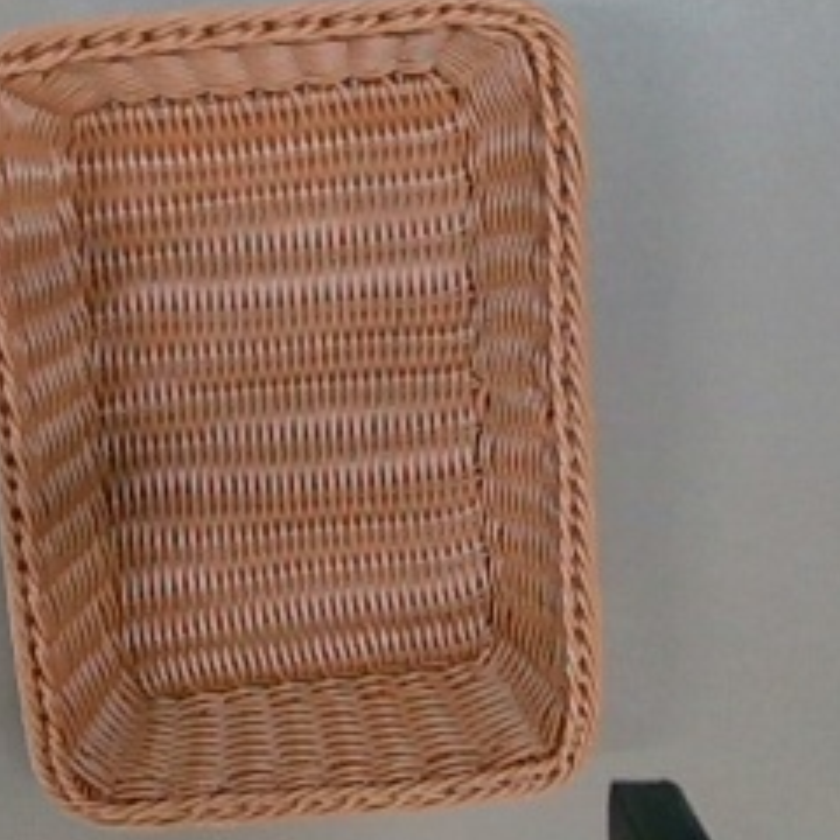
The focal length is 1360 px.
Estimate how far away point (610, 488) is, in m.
0.620
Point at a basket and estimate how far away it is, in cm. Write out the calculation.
Pixel: (274, 239)
Edge pixels: (255, 11), (326, 809)
Span in the image = sqrt((326 - 255)^2 + (809 - 11)^2) = 801 px
Actual span: about 34.0 cm
Depth = focal length * actual span / span in the image = 1360 * 34.0 / 801 = 57.7 cm
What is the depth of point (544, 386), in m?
0.562
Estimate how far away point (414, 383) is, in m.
0.609
